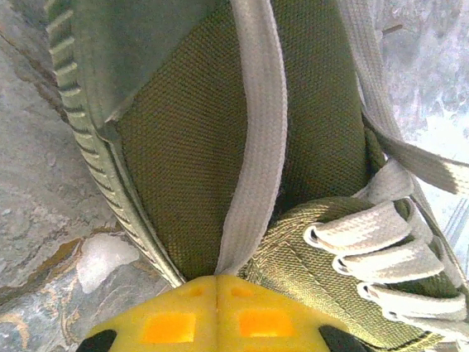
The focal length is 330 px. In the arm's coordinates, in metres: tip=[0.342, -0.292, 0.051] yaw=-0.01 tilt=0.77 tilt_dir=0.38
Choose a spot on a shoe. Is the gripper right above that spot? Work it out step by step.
Shoe: pixel (240, 153)
Spot straight below the gripper: (149, 254)
Gap right in the picture ≈ 0.013 m
Gap up in the picture ≈ 0.039 m
Picture right, in the arm's axes = (cos(yaw), sin(yaw)) = (cos(-0.01), sin(-0.01)) = (1.000, -0.010)
Picture up, in the arm's axes = (-sin(yaw), cos(yaw)) = (0.010, 1.000)
Move = gap right · picture right + gap up · picture up = 0.013 · (1.000, -0.010) + 0.039 · (0.010, 1.000) = (0.013, 0.039) m
Target = tip + move = (0.342, -0.292) + (0.013, 0.039) = (0.355, -0.253) m
Distance to move = √(0.013² + 0.039²) = 0.041 m
Lined up (within 0.02 m)? 0.041 ≥ 0.02, so no
